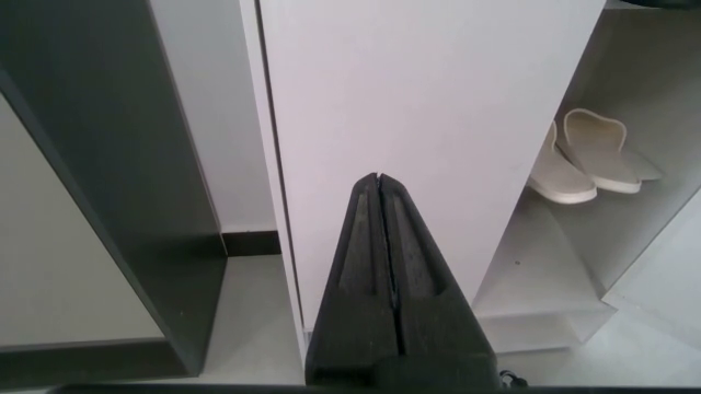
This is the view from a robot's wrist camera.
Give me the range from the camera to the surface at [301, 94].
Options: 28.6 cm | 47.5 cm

28.6 cm

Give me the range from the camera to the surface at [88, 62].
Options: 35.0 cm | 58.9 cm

35.0 cm

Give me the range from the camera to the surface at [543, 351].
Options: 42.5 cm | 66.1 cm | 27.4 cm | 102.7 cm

66.1 cm

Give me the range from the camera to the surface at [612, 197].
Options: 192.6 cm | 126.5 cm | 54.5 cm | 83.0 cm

54.5 cm

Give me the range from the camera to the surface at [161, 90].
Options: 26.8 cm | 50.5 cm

50.5 cm

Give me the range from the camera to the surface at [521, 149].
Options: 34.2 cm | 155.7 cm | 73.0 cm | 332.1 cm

34.2 cm

